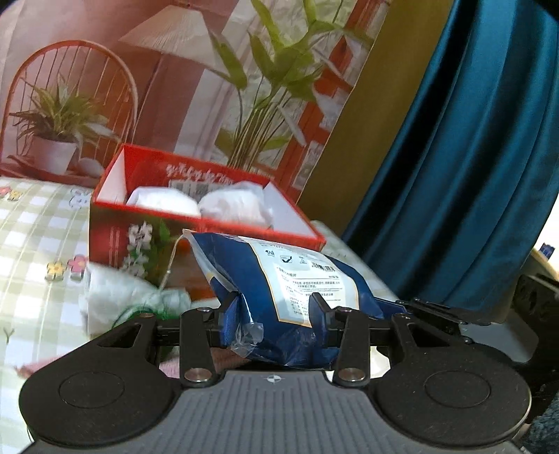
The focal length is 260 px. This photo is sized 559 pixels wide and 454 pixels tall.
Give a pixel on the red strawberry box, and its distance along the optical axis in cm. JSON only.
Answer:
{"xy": [147, 241], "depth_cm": 26.1}

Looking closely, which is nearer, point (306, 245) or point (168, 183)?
point (306, 245)

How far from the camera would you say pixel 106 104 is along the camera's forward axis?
454mm

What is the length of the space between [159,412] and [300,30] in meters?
0.72

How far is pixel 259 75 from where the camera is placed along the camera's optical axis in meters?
0.55

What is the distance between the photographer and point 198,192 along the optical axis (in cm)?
48.1

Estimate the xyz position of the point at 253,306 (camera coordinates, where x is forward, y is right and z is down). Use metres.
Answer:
(0.147, -0.012, 0.040)

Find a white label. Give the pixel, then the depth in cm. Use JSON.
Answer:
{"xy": [280, 290], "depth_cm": 16.0}

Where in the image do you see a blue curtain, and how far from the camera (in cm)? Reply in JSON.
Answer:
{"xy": [471, 174], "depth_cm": 48.3}

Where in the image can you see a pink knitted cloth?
(31, 366)

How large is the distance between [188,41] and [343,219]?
75.3 cm

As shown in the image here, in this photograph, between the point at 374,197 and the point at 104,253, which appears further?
the point at 374,197

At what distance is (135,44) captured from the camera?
1.315ft

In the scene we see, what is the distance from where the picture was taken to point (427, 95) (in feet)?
2.22

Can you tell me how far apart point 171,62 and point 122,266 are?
0.47 m

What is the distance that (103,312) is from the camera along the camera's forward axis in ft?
0.69

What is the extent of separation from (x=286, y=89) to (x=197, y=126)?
24.0cm

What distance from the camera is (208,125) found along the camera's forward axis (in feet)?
1.90

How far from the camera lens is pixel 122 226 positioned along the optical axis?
0.24m

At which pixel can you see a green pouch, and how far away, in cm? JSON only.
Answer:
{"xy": [164, 307], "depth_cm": 27.5}

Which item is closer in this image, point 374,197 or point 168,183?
point 168,183

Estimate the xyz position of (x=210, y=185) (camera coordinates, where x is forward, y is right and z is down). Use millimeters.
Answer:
(483, -122, -96)
